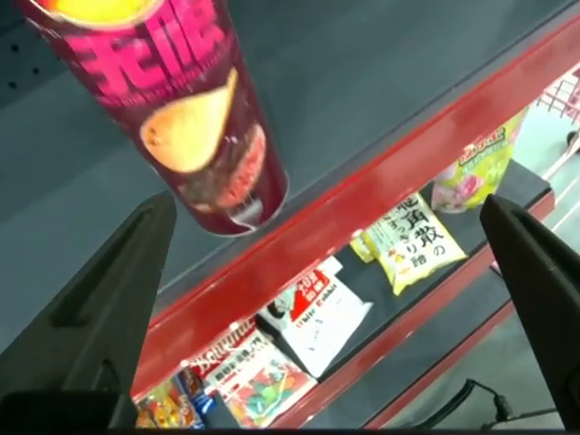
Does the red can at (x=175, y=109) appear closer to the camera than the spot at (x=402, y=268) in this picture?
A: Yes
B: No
A
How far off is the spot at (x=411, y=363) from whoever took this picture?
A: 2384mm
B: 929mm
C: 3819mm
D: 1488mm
B
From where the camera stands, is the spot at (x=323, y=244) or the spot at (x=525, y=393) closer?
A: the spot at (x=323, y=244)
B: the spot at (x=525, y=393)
A
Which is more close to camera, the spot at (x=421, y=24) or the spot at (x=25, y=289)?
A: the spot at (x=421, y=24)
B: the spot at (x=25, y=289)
B
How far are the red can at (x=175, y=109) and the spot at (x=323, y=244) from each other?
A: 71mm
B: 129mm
B
